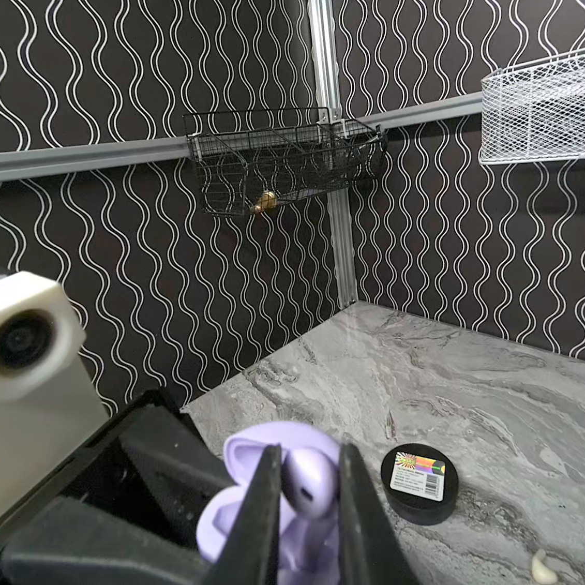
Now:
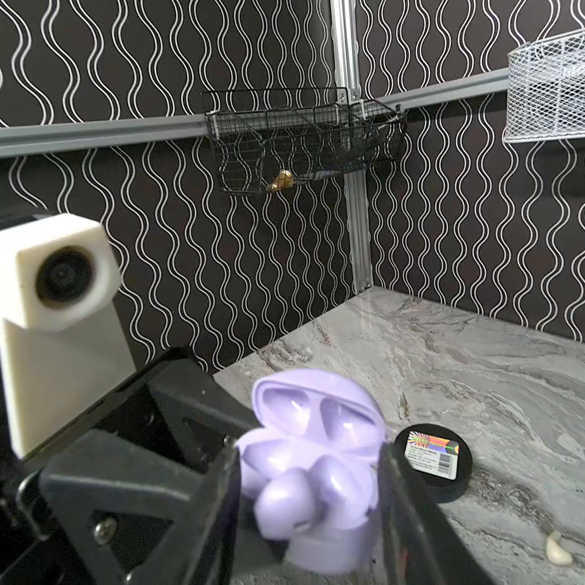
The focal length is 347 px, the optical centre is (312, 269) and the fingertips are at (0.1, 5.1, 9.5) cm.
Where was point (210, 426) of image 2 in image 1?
[184, 482]
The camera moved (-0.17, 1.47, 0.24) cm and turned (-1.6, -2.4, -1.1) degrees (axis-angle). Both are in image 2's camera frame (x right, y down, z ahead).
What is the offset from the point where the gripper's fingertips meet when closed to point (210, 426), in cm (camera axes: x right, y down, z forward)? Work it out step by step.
Match in image 1: (184, 482)
Lens distortion: small, but non-square pixels can throw off triangulation
Depth ≈ 13.4 cm
Right of the camera ≈ -3.9 cm
Down from the camera ≈ 5.7 cm
From the fingertips = (right, down, depth) − fingertips = (-3.9, 5.7, 13.4) − (0.1, 5.1, 9.5) = (-4.0, 0.6, 3.9) cm
If I closed now, would that point be between the fingertips? no
